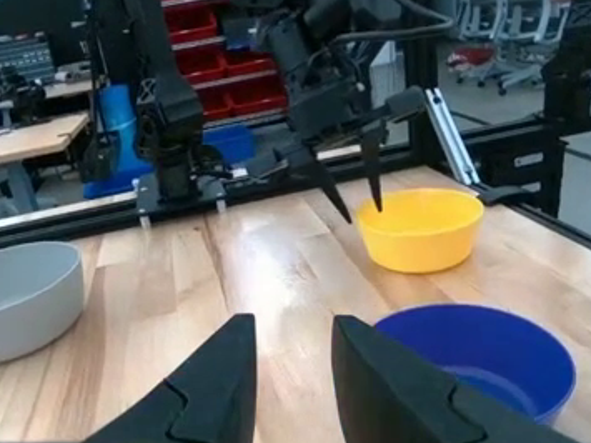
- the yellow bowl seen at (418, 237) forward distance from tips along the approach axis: 36.0cm
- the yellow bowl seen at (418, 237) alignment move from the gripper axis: Right 14.1cm, down 9.8cm
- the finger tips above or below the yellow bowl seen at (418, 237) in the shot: Below
